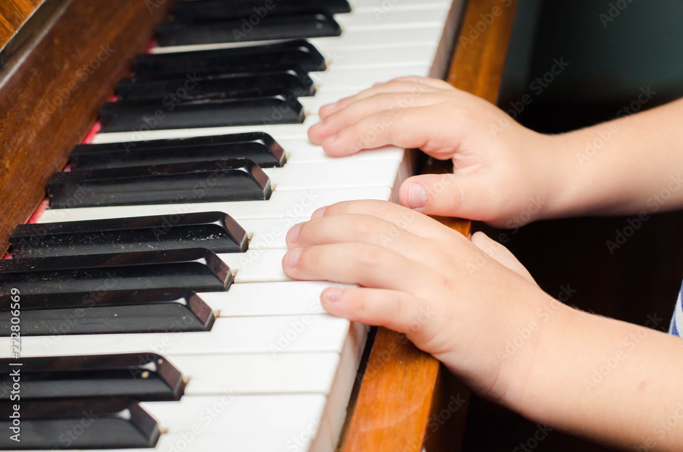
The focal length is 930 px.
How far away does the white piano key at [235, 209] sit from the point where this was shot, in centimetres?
I'd say 38 cm.

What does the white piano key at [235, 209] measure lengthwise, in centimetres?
That's around 14 cm.

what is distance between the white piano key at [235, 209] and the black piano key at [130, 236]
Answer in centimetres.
Around 4 cm, point to point.

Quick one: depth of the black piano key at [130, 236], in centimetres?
It's roughly 36 cm from the lens.

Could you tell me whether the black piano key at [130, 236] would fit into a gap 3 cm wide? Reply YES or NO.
YES

